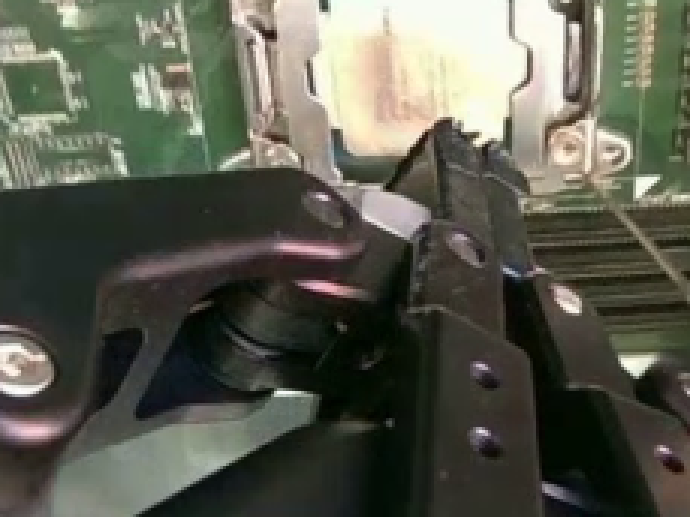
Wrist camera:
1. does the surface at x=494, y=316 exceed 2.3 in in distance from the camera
yes
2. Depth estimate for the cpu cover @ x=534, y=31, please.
8.1 in
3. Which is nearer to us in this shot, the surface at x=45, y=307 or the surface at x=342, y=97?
the surface at x=45, y=307
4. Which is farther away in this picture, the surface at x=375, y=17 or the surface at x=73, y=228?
the surface at x=375, y=17
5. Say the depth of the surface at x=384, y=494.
3.1 in
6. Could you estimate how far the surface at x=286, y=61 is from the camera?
8.3 in
